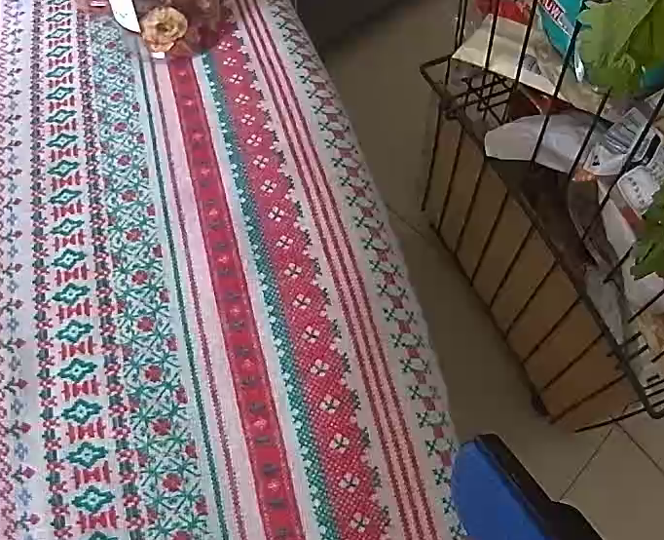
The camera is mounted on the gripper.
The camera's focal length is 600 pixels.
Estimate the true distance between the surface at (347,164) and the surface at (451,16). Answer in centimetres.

approximately 60.3 cm

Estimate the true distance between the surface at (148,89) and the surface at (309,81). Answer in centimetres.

approximately 8.4 cm

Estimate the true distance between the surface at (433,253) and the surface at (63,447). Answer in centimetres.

approximately 44.9 cm

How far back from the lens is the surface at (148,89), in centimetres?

approximately 29.4 cm

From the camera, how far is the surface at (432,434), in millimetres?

approximately 219 mm

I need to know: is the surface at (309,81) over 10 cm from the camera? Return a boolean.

true

